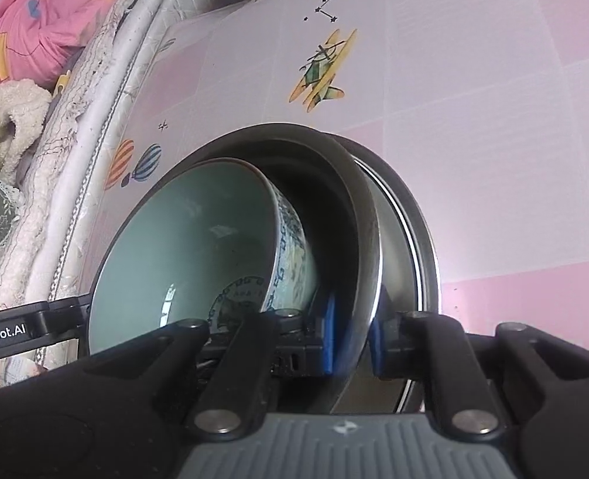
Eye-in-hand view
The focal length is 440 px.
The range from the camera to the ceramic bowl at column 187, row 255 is 0.202m.
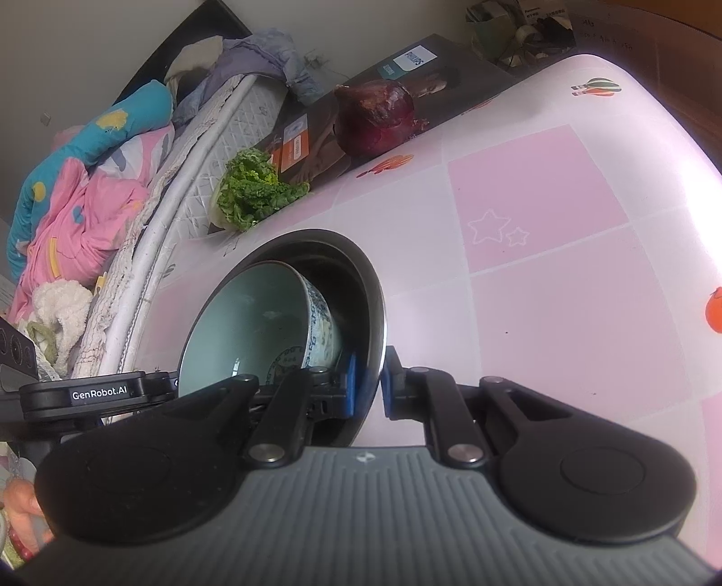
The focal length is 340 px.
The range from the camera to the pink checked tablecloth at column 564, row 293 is 0.148m.
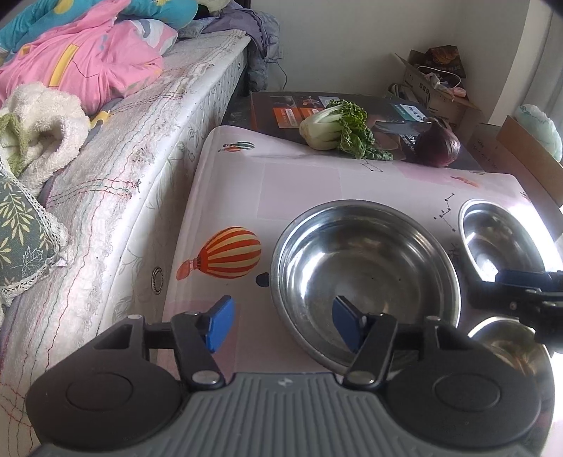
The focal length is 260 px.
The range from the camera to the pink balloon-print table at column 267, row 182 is 0.331m.
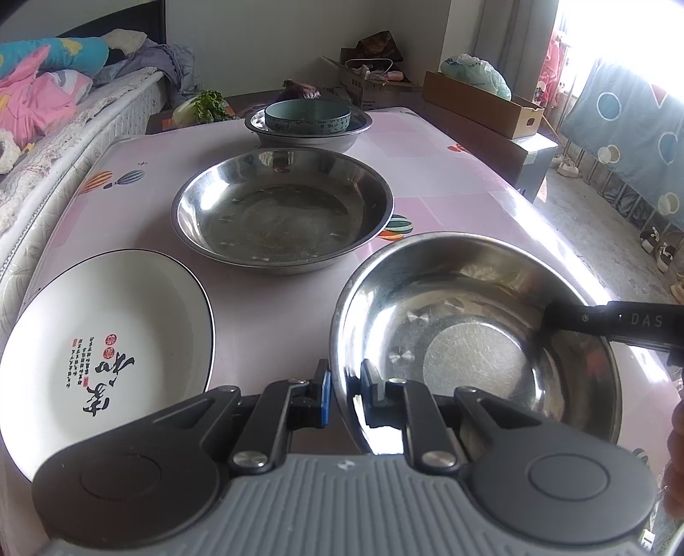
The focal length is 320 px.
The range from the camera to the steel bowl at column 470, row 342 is 0.189m.
